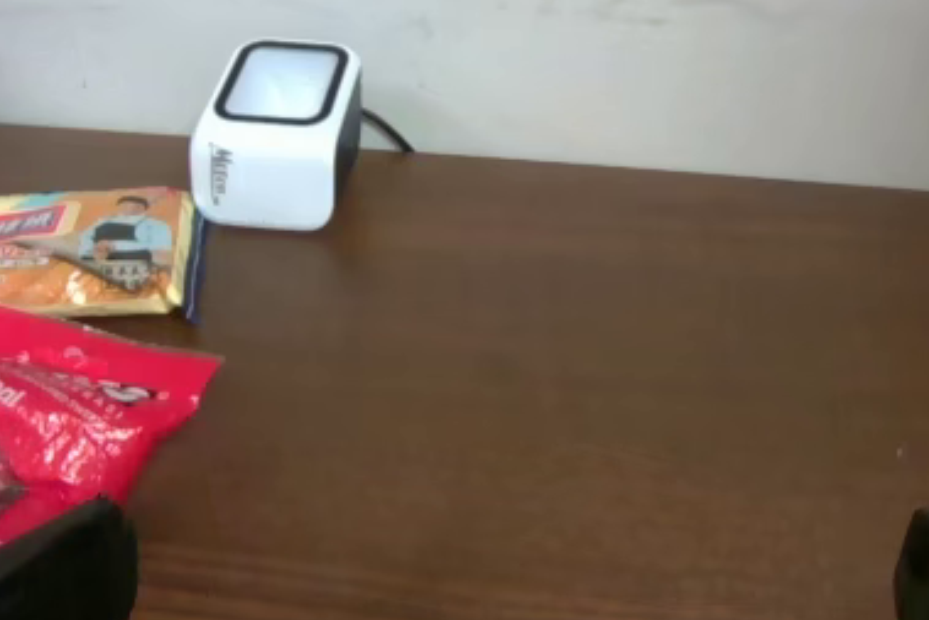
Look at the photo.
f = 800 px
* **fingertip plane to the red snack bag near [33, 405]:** 6.5 in
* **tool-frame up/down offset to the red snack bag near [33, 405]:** 3.9 in down
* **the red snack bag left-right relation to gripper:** left
